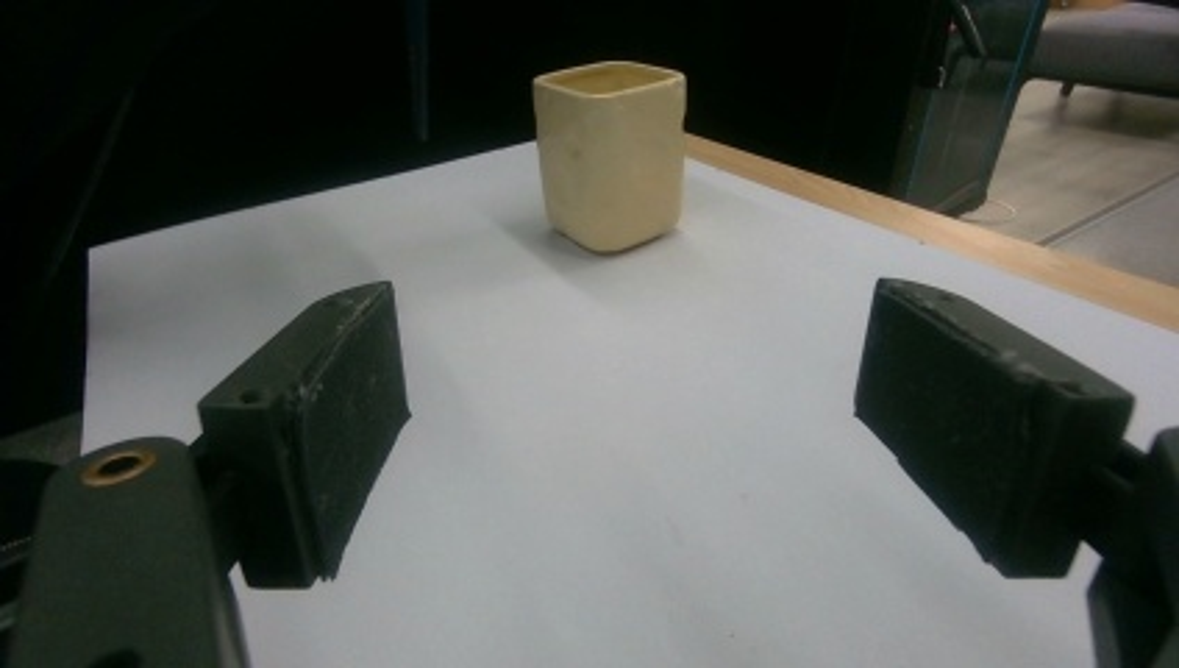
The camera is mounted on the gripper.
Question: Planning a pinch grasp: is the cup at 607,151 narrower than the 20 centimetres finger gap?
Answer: yes

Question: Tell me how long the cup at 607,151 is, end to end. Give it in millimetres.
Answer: I'd put the cup at 607,151 at 141 millimetres.

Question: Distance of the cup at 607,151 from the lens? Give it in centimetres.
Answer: About 38 centimetres.

